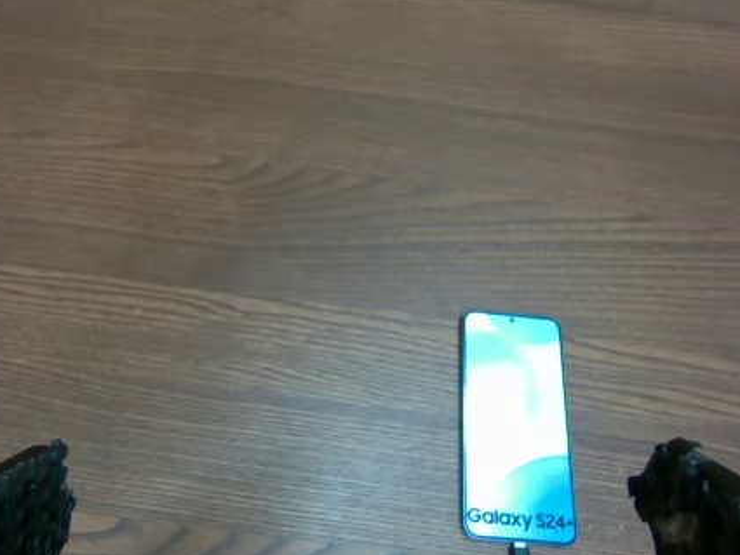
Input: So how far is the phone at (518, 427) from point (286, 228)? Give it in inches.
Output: 8.9
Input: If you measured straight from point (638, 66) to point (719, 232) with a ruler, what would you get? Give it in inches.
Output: 7.3
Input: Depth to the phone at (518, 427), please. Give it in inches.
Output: 15.8
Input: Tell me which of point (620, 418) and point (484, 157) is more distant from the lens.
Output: point (484, 157)
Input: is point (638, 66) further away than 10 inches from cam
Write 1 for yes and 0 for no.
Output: 1
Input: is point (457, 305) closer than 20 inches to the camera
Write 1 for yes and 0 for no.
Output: 1
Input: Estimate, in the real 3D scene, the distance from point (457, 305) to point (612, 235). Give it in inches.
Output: 6.0
